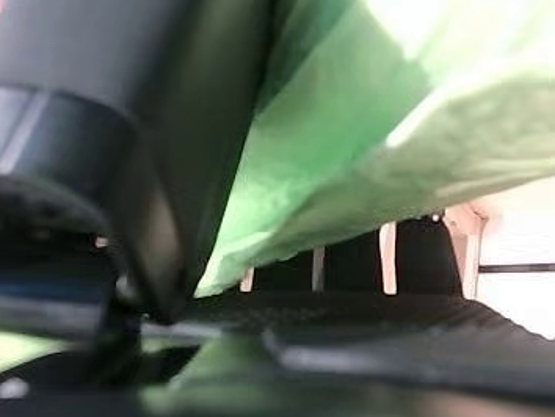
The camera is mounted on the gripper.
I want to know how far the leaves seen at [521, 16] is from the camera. 75mm
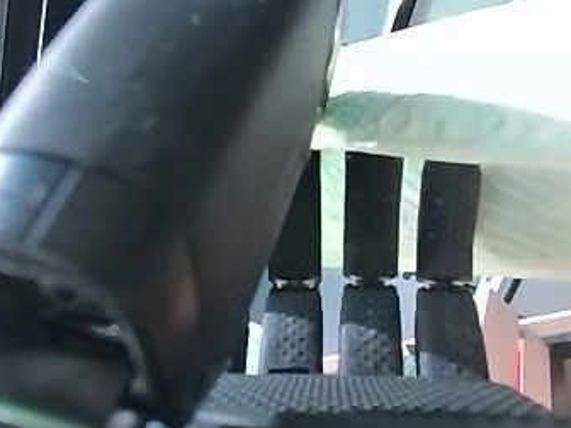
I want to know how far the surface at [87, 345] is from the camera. 55mm
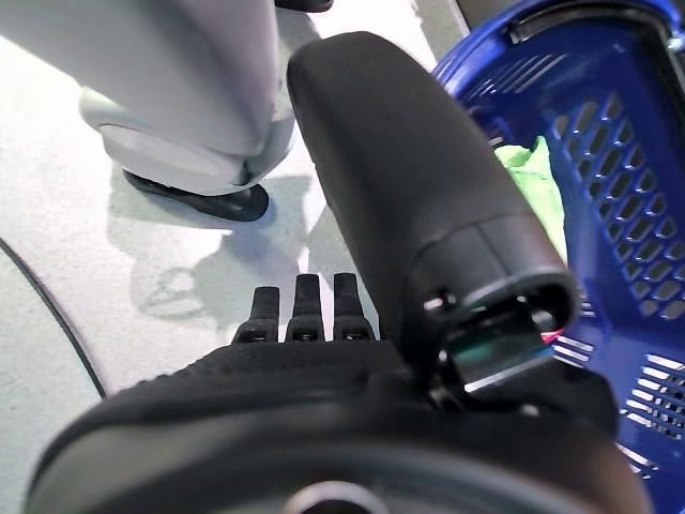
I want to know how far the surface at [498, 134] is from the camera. 379mm
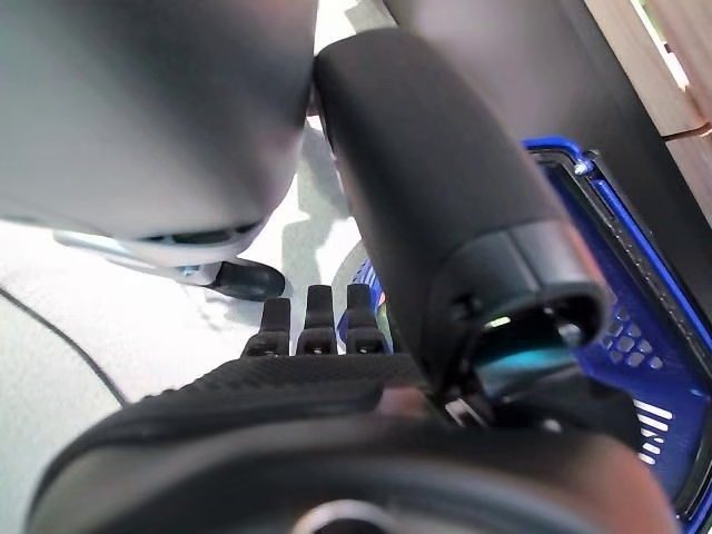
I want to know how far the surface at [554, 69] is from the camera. 379mm
